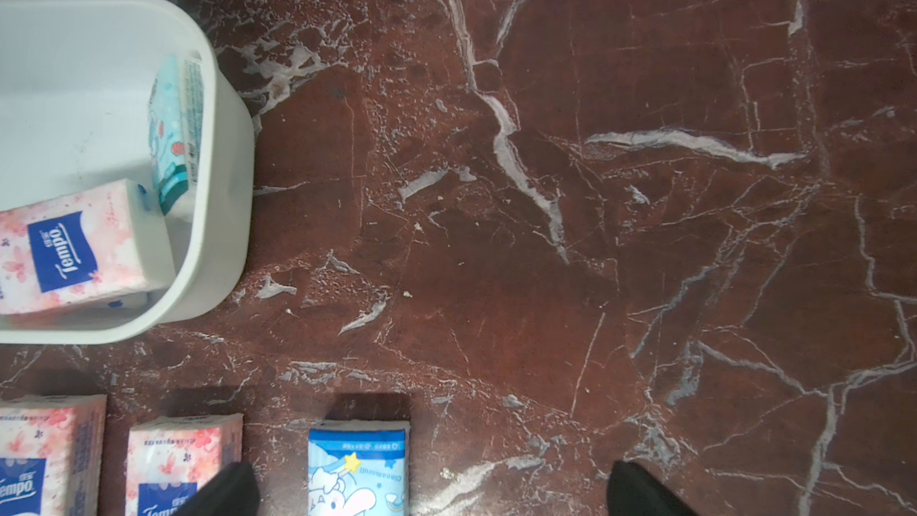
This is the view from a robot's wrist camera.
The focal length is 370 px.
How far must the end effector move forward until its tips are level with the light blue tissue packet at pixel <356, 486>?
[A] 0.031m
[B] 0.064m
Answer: [B] 0.064m
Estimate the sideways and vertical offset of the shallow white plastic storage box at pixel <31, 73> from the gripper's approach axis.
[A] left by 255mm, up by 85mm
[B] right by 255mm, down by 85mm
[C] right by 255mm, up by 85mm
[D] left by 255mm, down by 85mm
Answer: [A] left by 255mm, up by 85mm
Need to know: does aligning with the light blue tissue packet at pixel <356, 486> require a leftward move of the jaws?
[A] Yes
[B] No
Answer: [A] Yes
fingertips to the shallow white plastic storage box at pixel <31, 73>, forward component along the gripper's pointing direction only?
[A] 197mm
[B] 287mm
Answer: [A] 197mm
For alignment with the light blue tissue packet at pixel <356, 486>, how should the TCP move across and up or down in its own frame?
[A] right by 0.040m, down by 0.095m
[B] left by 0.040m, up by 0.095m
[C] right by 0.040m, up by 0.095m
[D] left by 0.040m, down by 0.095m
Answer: [D] left by 0.040m, down by 0.095m
